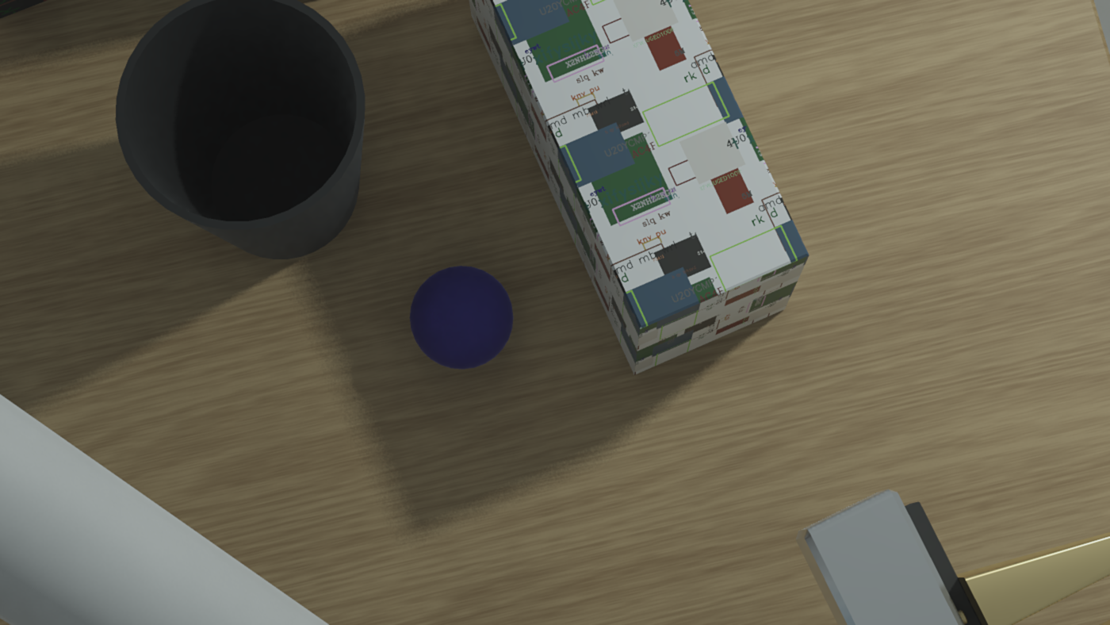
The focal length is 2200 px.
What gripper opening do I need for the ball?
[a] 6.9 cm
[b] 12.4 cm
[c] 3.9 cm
c
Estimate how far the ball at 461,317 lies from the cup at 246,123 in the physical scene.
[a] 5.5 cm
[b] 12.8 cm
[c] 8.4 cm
b
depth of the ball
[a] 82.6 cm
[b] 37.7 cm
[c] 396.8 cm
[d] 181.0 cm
a
